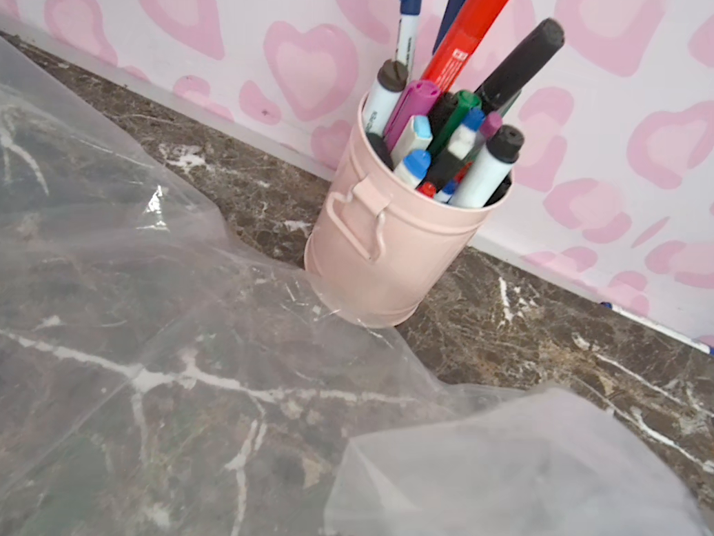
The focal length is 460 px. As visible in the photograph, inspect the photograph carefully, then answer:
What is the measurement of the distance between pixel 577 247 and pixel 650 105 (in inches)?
4.93

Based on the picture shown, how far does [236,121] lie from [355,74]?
10.5 centimetres

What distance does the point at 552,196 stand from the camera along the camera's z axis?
396 millimetres

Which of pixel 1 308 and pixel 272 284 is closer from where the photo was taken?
pixel 1 308

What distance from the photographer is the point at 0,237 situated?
0.862ft

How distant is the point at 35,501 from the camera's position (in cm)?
20.1

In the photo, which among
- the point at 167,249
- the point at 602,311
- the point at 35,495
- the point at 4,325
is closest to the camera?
the point at 35,495

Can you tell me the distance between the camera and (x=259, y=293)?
0.30 m

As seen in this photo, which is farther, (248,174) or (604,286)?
(604,286)

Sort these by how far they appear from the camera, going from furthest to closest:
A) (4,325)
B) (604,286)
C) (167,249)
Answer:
(604,286) > (167,249) > (4,325)

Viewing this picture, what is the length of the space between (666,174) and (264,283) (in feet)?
1.02

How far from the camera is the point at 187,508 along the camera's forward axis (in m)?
0.22

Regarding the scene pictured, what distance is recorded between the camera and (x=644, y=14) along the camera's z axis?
0.30 m

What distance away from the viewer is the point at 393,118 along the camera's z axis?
0.767 ft

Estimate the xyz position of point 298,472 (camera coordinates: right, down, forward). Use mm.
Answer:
(-33, 106, 246)

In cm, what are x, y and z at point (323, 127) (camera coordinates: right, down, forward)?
(-2.9, -10.7, 39.1)

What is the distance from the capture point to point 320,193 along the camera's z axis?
1.226ft

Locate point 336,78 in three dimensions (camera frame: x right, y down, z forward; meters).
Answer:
(-0.016, -0.133, 0.362)

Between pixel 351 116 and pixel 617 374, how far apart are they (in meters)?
0.29

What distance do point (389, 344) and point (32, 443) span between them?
0.680 feet

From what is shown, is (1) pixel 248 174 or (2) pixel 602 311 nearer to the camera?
(1) pixel 248 174

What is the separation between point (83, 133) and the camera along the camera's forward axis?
327 millimetres

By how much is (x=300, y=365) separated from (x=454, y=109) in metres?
0.16
